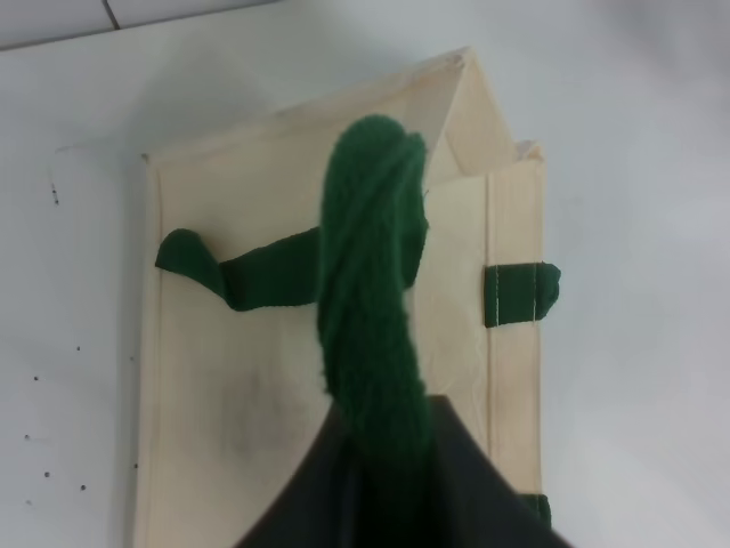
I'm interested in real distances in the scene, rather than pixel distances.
The vector from the spot at pixel (647, 392) to the spot at pixel (327, 477) has a length of 16 in.
Along the camera's viewing axis, the spot at pixel (327, 477) is 4 in out.
The distance between the lens and the spot at pixel (196, 502) is 16 in.
